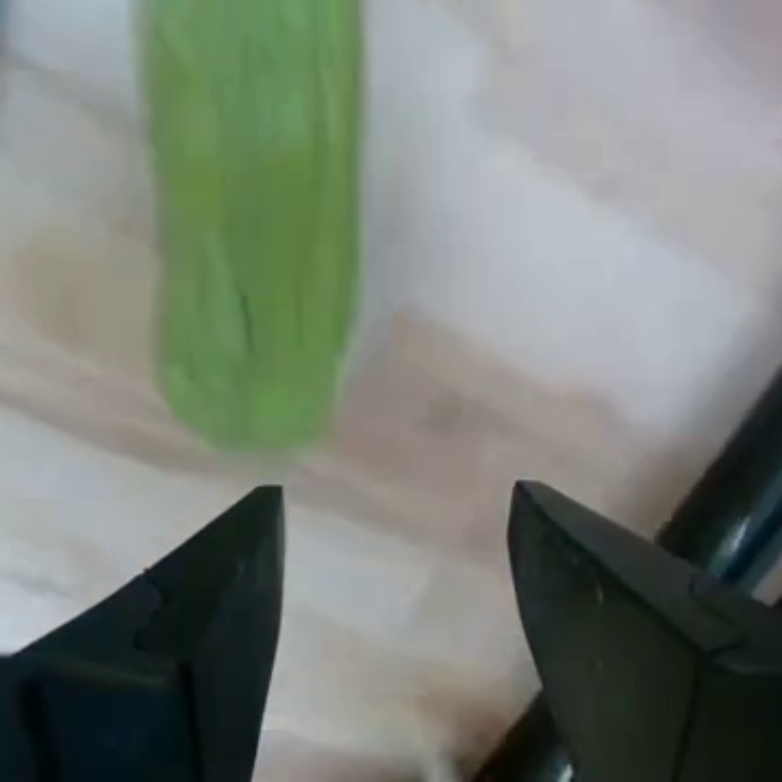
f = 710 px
Could you work out how far sideways the hand needs to shift to line up with the green vegetable at column 255, row 218? Answer: 1.1 inches to the left.
how much further forward from fingertips to the green vegetable at column 255, row 218 Answer: 2.3 inches.
Self-check: in my camera frame, up or down to aim at the green vegetable at column 255, row 218? Answer: Up.
